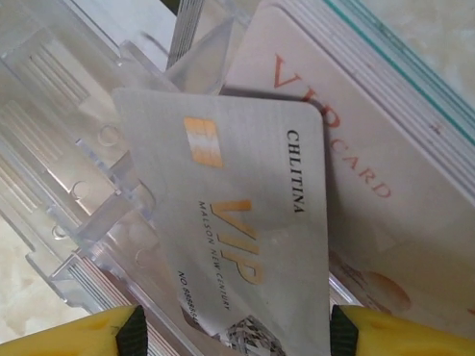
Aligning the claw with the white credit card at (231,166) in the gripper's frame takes 0.2 cm to the left and 4.0 cm up.
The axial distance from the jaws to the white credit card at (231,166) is 0.6 cm.
